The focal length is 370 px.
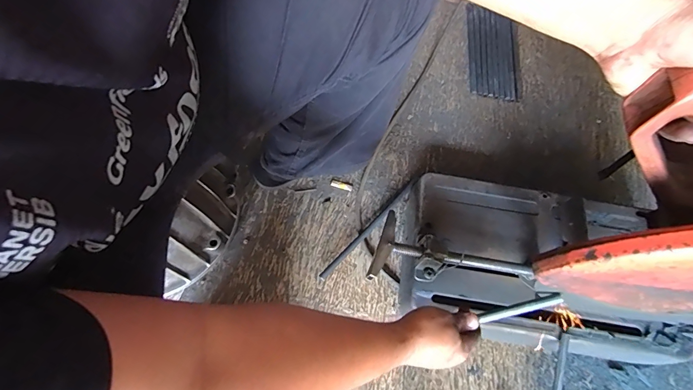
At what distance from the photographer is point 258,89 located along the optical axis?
38.0 centimetres

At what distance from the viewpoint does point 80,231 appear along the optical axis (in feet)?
0.537

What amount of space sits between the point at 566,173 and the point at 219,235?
671 millimetres

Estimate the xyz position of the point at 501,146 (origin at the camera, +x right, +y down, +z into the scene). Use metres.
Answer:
(0.324, -0.100, 0.764)

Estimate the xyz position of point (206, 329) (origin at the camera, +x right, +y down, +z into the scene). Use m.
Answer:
(-0.094, 0.090, 0.244)

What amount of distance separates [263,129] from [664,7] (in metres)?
0.365

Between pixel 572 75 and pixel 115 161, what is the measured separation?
0.940 metres

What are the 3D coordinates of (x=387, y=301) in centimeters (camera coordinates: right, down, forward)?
(7.0, 18.2, 62.7)

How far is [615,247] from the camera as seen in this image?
0.925ft

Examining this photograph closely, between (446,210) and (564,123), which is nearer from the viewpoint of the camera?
(446,210)

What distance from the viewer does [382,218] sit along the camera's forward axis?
67.8 cm

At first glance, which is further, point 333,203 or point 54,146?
point 333,203

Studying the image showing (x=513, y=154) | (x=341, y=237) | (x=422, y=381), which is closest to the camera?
(x=422, y=381)

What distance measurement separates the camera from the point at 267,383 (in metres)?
0.249

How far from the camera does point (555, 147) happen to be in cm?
76.0

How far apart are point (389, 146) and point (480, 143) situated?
19.3 centimetres

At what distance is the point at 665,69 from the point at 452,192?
407 millimetres

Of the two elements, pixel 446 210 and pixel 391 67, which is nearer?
pixel 391 67

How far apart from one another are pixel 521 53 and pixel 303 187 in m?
0.610

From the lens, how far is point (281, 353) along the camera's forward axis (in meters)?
0.267

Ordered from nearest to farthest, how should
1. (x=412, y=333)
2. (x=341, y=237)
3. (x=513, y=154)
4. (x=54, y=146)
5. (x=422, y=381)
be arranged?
(x=54, y=146), (x=412, y=333), (x=422, y=381), (x=341, y=237), (x=513, y=154)

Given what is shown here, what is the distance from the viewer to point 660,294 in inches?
12.11

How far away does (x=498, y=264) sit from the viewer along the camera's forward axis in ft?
1.816
